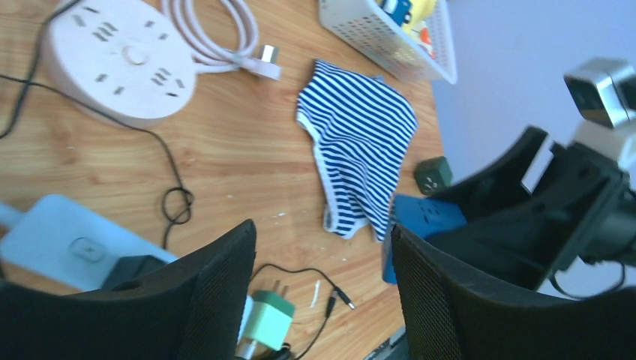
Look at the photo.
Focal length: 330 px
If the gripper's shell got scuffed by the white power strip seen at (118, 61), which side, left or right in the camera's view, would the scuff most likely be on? left
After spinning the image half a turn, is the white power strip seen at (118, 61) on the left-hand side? no
